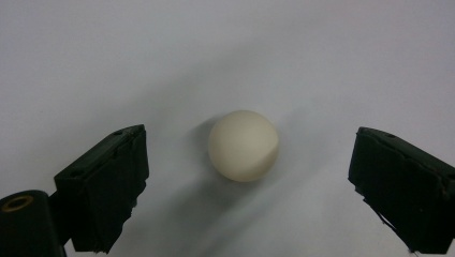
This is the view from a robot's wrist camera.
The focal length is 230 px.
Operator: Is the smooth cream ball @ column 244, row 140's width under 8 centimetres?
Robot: yes
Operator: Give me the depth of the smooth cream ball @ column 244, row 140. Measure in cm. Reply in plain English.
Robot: About 11.6 centimetres.
